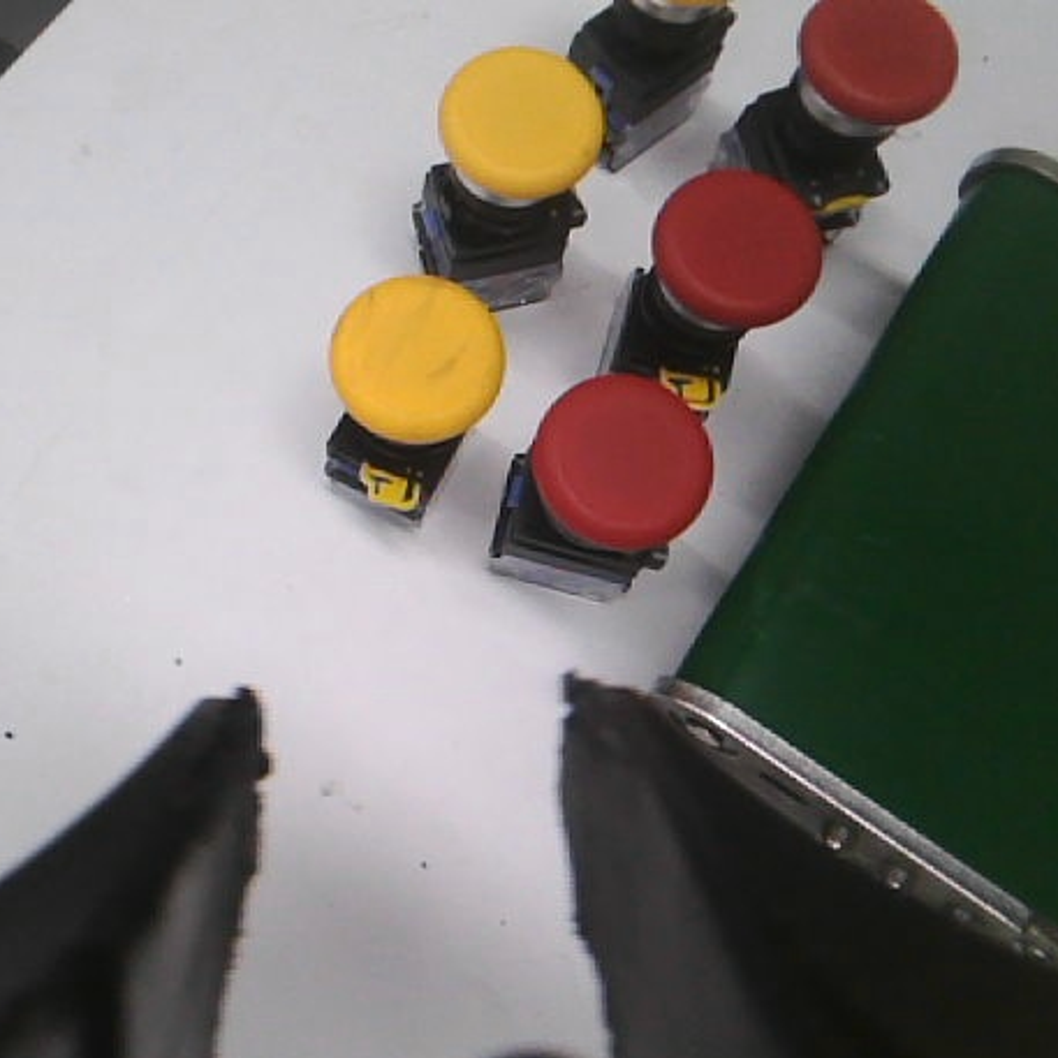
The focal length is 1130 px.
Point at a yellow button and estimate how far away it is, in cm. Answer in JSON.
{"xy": [415, 346], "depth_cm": 24.3}
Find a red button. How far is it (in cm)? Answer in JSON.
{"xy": [621, 452], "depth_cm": 23.8}
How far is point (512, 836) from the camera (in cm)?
29.0
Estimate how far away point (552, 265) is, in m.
0.307
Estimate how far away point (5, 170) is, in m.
0.332
